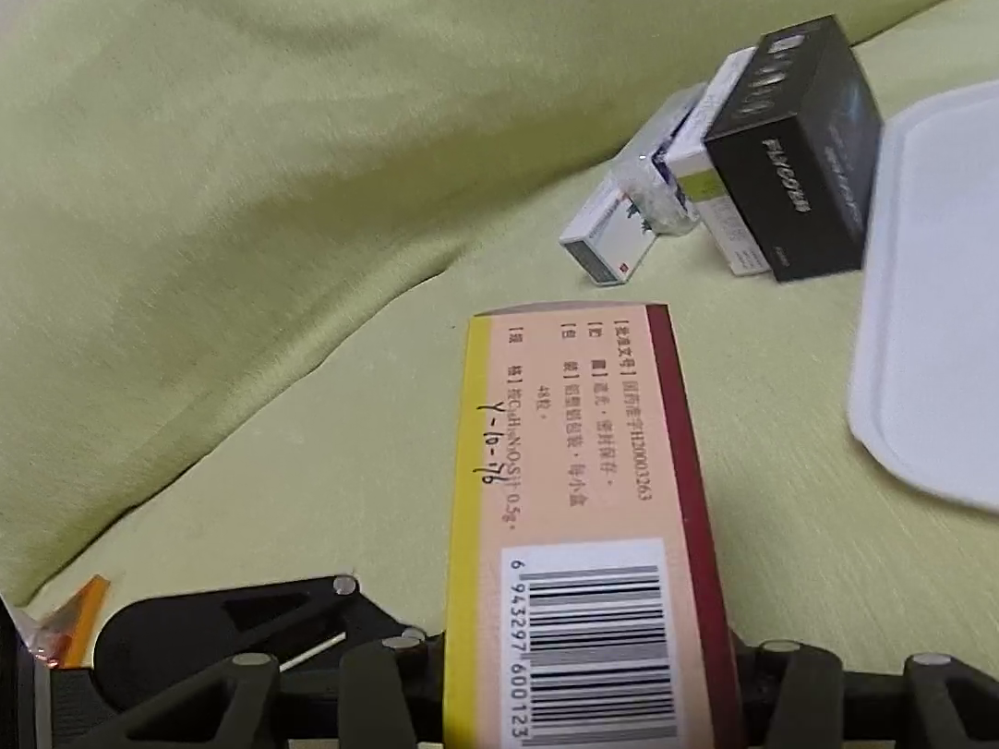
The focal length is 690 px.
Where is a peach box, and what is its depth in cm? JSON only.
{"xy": [582, 522], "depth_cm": 9.6}
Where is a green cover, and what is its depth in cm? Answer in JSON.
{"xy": [328, 134], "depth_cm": 45.0}
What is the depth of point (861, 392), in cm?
22.2
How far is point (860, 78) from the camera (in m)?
0.301
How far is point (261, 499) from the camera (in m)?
0.426
